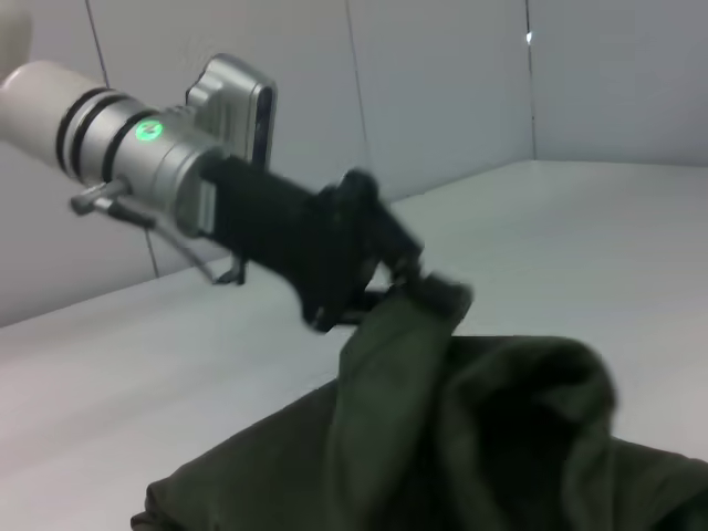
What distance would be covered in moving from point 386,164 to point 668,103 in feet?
1.510

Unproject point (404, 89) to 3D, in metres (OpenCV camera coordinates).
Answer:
(0.075, -0.303, 1.140)

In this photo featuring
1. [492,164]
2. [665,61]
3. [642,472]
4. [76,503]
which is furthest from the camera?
[492,164]

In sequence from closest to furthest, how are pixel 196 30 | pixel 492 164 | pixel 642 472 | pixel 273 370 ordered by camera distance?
pixel 642 472, pixel 273 370, pixel 196 30, pixel 492 164

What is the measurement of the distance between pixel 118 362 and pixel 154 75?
415 mm

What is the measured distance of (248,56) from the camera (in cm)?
96.5

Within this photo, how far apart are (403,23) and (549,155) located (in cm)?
39.8

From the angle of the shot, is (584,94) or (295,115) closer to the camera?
(295,115)

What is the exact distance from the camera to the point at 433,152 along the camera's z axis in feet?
3.965

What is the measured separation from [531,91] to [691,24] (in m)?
0.325

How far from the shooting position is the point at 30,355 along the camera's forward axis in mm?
719

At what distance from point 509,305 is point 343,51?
0.577m

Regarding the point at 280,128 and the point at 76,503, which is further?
the point at 280,128

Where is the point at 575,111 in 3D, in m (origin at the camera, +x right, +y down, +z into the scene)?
(0.391, -0.284, 1.225)

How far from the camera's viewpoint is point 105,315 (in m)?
0.808

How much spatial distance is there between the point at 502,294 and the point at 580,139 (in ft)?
2.168

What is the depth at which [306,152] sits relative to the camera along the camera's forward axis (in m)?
1.055

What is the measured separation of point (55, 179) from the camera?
2.792 ft

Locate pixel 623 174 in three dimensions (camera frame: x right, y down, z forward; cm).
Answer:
(43.0, -15.3, 110.4)

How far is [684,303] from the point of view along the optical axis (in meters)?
0.600

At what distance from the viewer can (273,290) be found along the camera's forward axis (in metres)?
0.812

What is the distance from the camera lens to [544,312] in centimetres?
62.6

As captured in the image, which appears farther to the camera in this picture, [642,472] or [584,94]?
[584,94]
